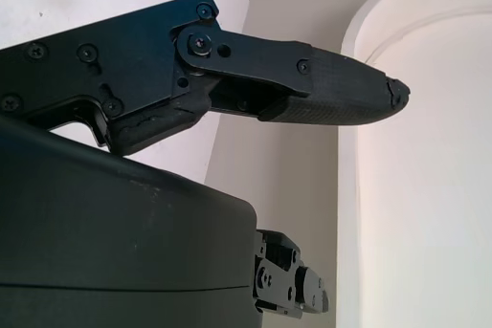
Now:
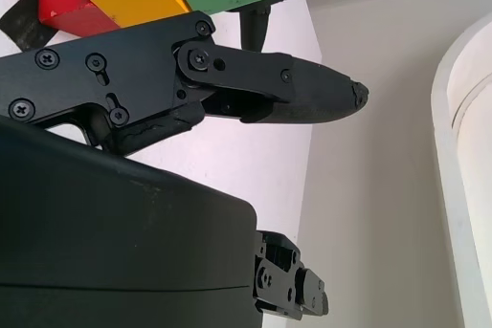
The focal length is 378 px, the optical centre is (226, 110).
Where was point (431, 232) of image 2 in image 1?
[328, 165]
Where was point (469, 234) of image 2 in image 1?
[354, 164]
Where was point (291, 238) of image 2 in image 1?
[204, 163]
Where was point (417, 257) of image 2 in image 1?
[314, 185]
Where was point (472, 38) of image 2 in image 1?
out of view
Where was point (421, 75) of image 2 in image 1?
[339, 28]
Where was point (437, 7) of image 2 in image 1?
out of view
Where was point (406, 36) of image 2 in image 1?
out of view
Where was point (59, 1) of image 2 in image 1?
out of view
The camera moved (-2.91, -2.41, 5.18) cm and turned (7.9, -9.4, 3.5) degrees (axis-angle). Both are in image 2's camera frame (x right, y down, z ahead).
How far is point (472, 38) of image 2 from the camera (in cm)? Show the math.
Match in image 1: out of view, so can't triangulate
Estimated depth ≈ 92.2 cm
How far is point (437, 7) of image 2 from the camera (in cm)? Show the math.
Match in image 1: out of view, so can't triangulate
Estimated depth ≈ 122.1 cm
